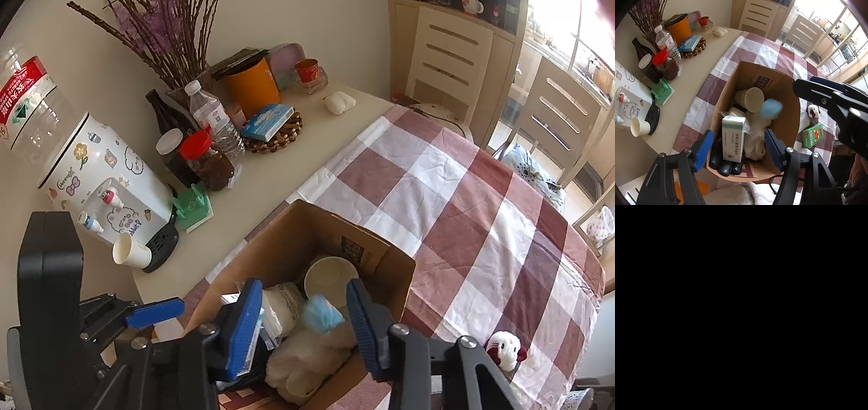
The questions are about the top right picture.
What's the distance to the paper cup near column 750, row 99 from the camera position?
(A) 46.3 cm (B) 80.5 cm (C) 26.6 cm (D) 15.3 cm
(C) 26.6 cm
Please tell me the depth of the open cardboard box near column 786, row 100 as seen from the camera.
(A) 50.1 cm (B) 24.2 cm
(B) 24.2 cm
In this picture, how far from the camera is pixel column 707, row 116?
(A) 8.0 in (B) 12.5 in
(B) 12.5 in
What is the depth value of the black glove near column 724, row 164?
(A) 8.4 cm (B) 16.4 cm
(B) 16.4 cm
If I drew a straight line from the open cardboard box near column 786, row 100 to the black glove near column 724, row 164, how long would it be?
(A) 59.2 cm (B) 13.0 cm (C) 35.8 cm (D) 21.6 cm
(D) 21.6 cm
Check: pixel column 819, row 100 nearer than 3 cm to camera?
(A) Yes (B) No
(B) No
